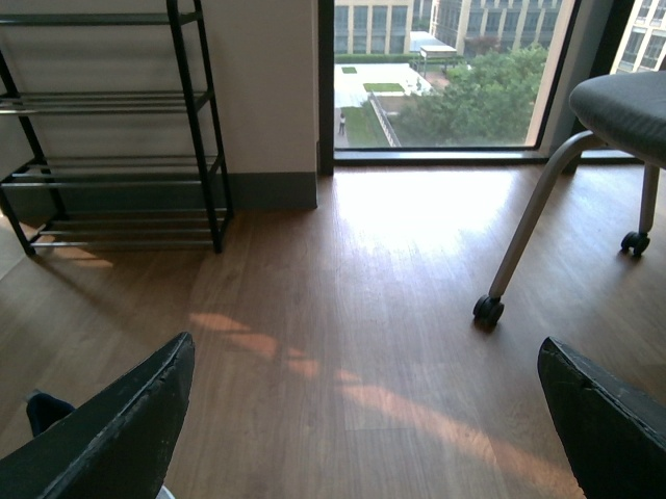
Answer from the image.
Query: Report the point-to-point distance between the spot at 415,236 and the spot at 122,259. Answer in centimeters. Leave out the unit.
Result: 75.6
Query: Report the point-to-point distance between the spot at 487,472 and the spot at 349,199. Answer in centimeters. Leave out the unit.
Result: 88.9
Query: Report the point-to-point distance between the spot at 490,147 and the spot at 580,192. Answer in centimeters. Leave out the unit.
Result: 42.9
